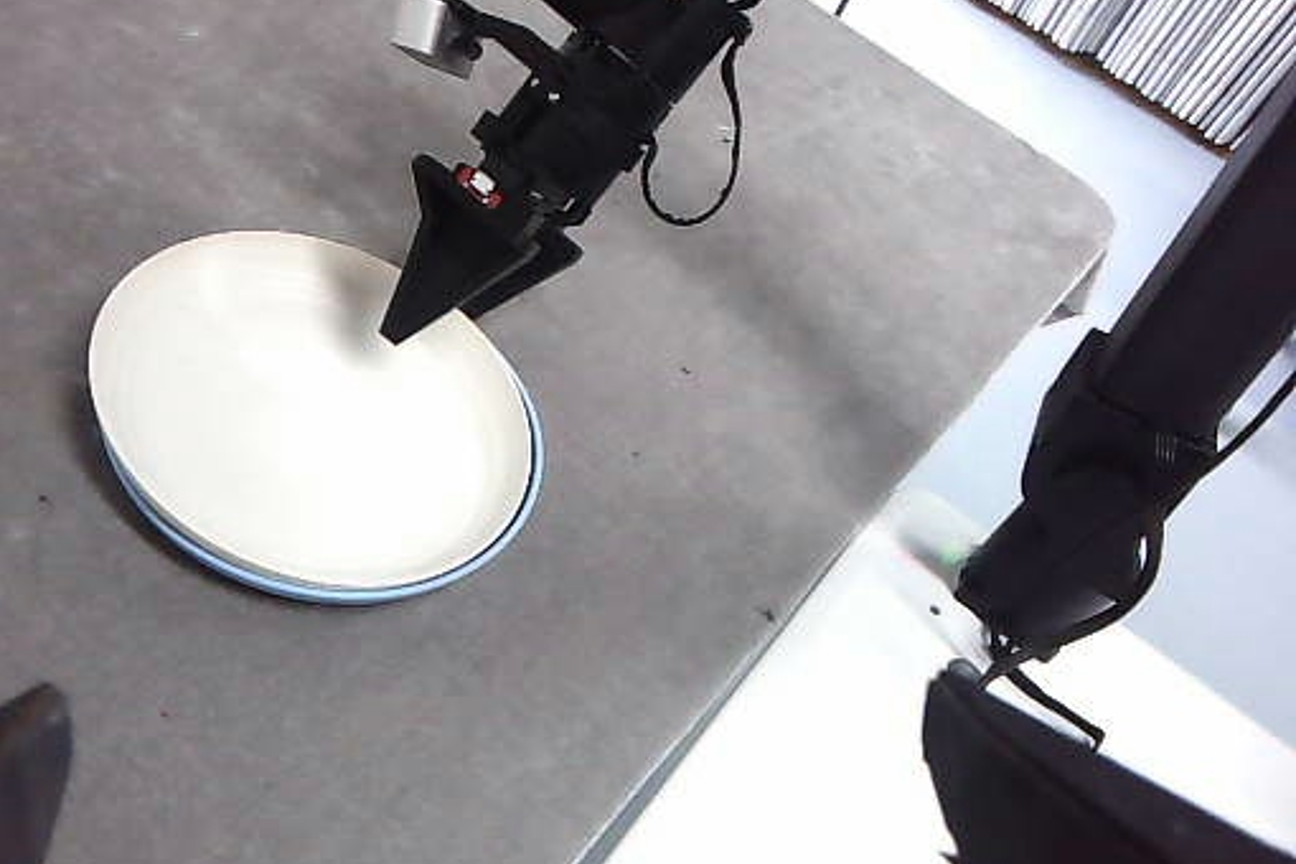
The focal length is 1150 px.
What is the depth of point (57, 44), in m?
0.68
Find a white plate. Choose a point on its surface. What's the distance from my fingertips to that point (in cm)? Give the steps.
Where the fingertips would meet: at (511, 710), depth ≈ 12.3 cm
White plate: at (326, 463), depth ≈ 52.2 cm
Forward = object depth - fingertip depth = 52.2 - 12.3 = 39.9 cm
Right of the fingertips ≈ -8.0 cm
Down from the fingertips ≈ -1.6 cm
Total distance = sqrt(forward^2 + right^2 + down^2) = sqrt(39.9^2 + (-8.0)^2 + (-1.6)^2) = 40.7 cm
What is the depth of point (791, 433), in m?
0.65
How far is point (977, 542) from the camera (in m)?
0.63
